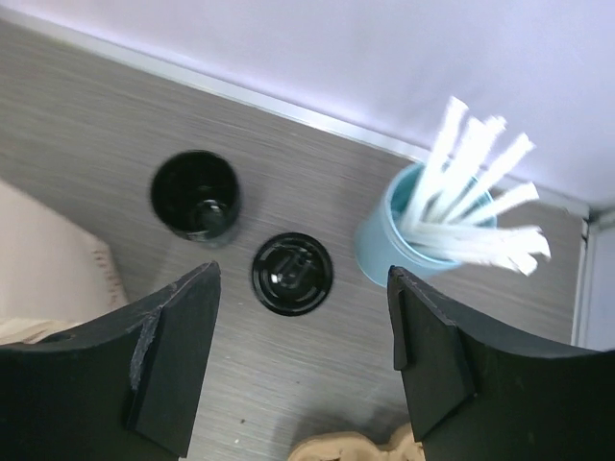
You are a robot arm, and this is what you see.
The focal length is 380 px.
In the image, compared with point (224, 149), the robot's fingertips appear lower.
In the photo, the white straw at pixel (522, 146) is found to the right of the gripper.
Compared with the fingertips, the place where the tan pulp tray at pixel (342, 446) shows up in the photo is lower.
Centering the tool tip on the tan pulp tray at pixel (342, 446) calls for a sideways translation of 0.036m to the right.
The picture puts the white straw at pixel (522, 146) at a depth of 0.328m.
